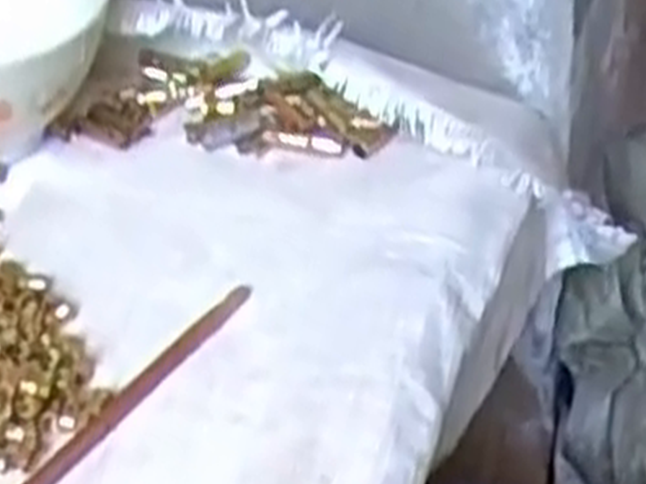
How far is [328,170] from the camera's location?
591mm

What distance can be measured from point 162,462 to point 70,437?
38 mm

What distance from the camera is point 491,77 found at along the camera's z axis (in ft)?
2.088

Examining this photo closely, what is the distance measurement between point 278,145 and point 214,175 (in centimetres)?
3.4

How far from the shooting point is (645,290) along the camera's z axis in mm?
776

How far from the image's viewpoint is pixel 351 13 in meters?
0.634

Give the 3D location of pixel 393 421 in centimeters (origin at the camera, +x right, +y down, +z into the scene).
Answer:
(2.6, 6.5, 45.3)

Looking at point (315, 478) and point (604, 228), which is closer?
point (315, 478)

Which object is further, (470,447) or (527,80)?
(470,447)

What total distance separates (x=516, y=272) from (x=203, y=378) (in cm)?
17.6

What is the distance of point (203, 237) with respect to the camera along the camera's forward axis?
562mm

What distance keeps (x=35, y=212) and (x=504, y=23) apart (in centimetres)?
24.7

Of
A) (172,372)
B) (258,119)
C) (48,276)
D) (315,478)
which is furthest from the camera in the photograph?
(258,119)

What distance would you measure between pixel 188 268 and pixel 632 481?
33.1cm

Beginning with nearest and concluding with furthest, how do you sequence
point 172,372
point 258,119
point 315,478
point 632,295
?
point 315,478
point 172,372
point 258,119
point 632,295

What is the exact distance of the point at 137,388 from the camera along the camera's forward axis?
1.608ft

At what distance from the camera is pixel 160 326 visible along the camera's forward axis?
516mm

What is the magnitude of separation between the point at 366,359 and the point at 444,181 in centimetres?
11.9

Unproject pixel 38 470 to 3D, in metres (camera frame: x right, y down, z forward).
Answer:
(-0.102, 0.082, 0.465)

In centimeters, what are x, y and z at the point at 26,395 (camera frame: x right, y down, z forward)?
(-11.1, 5.7, 48.4)

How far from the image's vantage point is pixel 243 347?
49.8cm

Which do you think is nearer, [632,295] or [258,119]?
[258,119]

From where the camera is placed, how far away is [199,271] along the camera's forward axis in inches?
21.32
